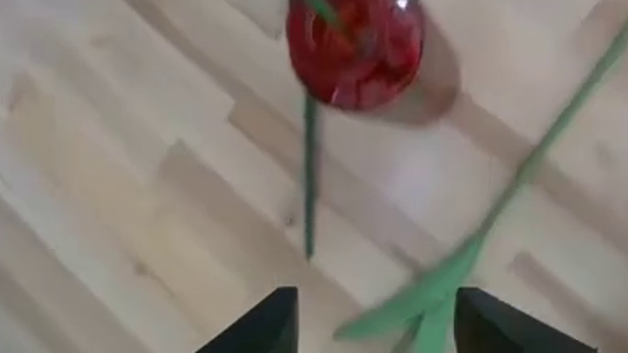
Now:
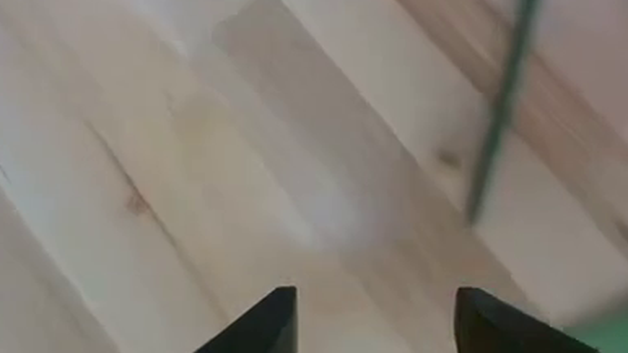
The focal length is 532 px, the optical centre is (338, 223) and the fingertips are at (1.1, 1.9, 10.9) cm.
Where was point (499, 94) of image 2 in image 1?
[308, 180]
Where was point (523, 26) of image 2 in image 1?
[310, 134]
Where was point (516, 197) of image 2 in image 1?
[330, 239]
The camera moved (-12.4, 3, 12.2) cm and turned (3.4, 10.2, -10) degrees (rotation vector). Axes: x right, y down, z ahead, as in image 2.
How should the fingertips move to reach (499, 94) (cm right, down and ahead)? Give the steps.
Match in image 1: (308, 180)
Lens distortion: small
Without the rotation = (308, 180) rotated by (-3.4, -10.2, 10) degrees = (217, 198)
Shift in x = 217 - 499 = -282 px
Pixels from centre = 217 - 338 = -121 px
Depth = (focal length * move right - pixels from centre * move ahead) / shift = (532 * (-12.4) - (-121) * 12.2) / (-282) = (-6596.8 - (-1476.2)) / (-282) = -5120.6 / (-282) = 18.2 cm
Right of the camera = (x - centre x) * depth / focal length = (499 - 338) * 18.2 / 532 = 5.5 cm
Down from the camera = (y - centre y) * depth / focal length = (94 - 223) * 18.2 / 532 = -4.4 cm
From the fingertips = (right, down, depth) - fingertips = (5.5, -4.4, 18.2) - (1.1, 1.9, 10.9) = (4.4, -6.3, 7.3) cm
Would the fingertips close on that exact spot? no
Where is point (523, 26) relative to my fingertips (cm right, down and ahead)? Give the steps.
Match in image 1: (310, 134)
Lens distortion: small
Without the rotation = (310, 134) rotated by (-3.4, -10.2, 10) degrees = (228, 153)
Shift in x = 228 - 523 = -295 px
Pixels from centre = 228 - 338 = -110 px
Depth = (focal length * move right - pixels from centre * move ahead) / shift = (532 * (-12.4) - (-110) * 12.2) / (-295) = (-6596.8 - (-1342)) / (-295) = -5254.8 / (-295) = 17.8 cm
Right of the camera = (x - centre x) * depth / focal length = (523 - 338) * 17.8 / 532 = 6.2 cm
Down from the camera = (y - centre y) * depth / focal length = (26 - 223) * 17.8 / 532 = -6.6 cm
From the fingertips = (right, down, depth) - fingertips = (6.2, -6.6, 17.8) - (1.1, 1.9, 10.9) = (5.1, -8.5, 6.9) cm
Would the fingertips close on that exact spot? no
